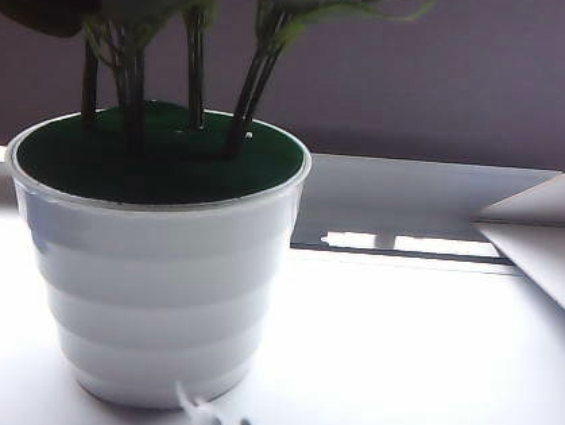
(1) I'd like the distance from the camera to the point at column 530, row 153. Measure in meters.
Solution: 0.612 m
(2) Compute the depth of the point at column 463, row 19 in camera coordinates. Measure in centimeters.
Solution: 56.2 cm
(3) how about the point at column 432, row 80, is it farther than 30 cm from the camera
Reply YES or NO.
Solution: YES
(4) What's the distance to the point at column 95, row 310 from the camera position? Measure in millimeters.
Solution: 305 mm
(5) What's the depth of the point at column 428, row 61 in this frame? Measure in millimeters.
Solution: 578 mm
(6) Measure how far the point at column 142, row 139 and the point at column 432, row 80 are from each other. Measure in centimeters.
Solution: 35.0 cm
